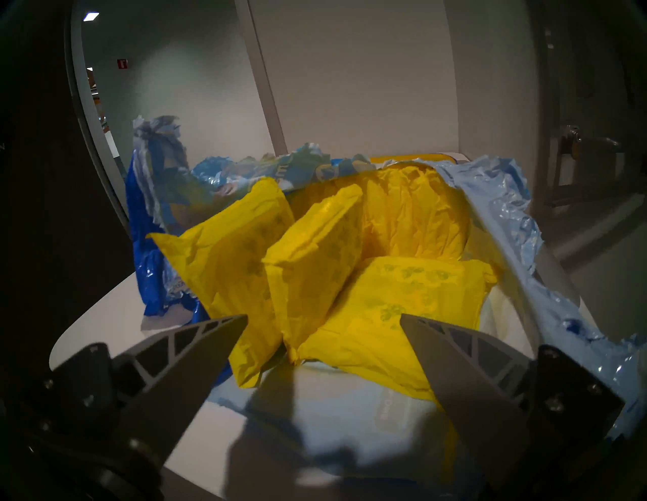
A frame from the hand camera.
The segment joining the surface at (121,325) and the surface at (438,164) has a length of 32.2 cm.
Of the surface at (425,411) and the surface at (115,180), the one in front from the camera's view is the surface at (425,411).
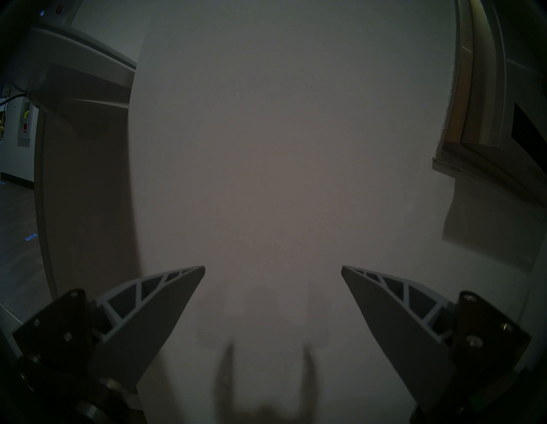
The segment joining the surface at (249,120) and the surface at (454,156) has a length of 20.4 cm.
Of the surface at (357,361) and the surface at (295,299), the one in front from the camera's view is the surface at (295,299).
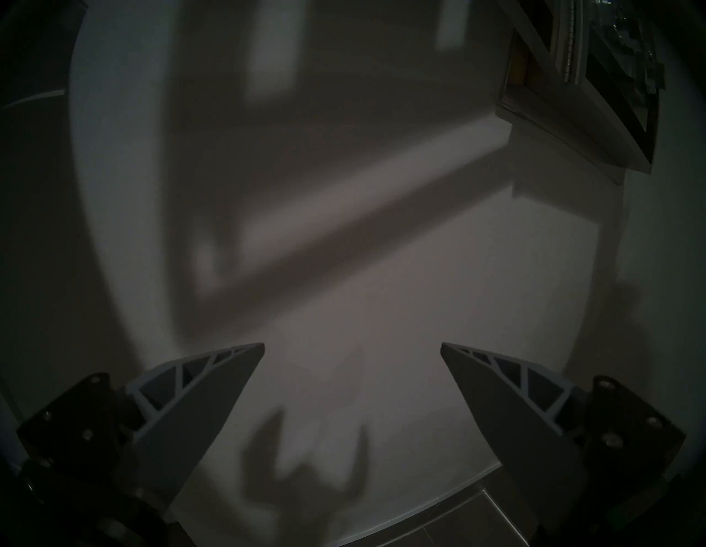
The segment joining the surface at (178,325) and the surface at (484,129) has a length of 27.1 cm.
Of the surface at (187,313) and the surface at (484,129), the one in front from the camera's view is the surface at (187,313).
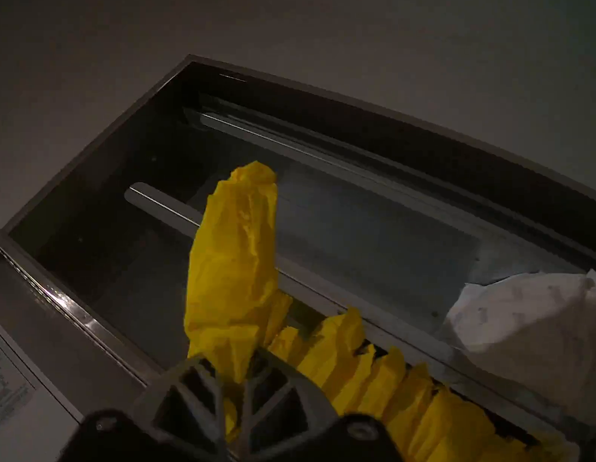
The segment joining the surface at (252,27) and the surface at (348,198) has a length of 33.9 cm.
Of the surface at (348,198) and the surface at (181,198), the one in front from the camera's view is the surface at (348,198).
